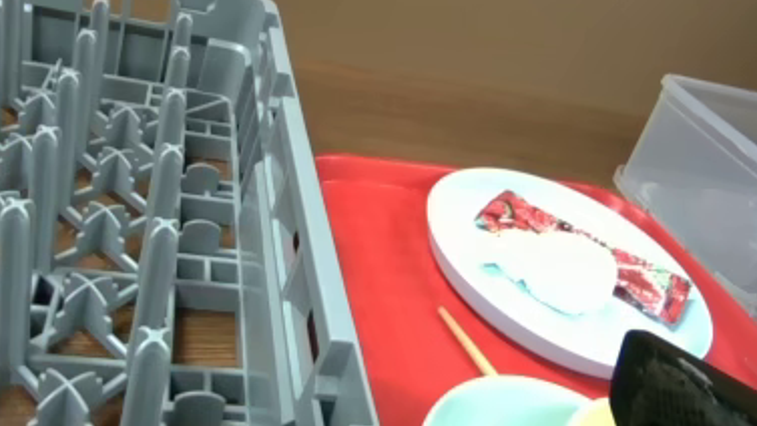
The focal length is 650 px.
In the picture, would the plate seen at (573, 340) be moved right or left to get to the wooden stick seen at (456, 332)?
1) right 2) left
2

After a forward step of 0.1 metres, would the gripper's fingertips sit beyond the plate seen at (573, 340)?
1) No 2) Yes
1

